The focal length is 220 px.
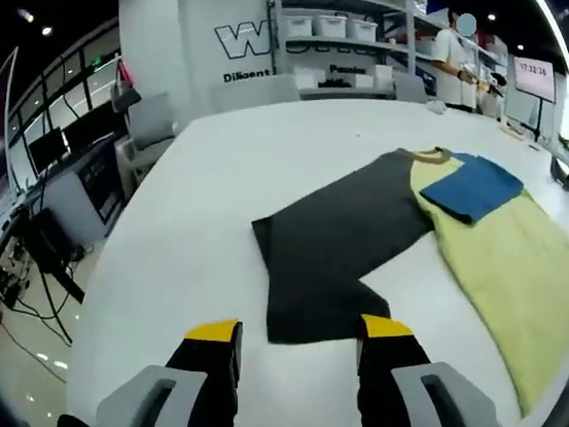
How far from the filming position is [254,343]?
0.441ft

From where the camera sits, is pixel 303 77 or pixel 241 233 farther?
pixel 303 77

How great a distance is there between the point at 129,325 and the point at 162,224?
14.5 centimetres

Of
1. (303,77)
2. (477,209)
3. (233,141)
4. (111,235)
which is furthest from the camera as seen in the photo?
(303,77)

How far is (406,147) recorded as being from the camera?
39.5 centimetres

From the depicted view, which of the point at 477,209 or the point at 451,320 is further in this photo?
the point at 477,209

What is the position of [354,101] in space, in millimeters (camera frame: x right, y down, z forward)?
(327, -538, 906)

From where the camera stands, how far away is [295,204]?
10.23 inches

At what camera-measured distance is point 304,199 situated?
0.871 ft

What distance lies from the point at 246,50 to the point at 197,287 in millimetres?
2672

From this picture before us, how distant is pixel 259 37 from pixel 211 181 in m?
2.545

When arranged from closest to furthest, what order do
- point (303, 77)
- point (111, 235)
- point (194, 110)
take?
point (111, 235) < point (303, 77) < point (194, 110)

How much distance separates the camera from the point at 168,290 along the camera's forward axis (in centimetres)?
17.5

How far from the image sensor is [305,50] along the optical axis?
2.111 m

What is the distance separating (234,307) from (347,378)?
10.1cm

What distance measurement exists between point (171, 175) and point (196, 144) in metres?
0.182

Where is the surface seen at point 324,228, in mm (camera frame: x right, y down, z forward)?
(41, 16, 219)

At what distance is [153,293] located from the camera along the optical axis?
172 millimetres

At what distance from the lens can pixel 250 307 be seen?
0.521 feet

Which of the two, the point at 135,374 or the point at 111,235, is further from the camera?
the point at 111,235

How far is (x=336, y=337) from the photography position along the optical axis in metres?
0.131

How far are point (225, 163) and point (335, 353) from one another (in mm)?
357

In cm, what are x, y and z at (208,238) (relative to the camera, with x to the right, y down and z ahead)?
(-8.4, 2.6, 22.9)
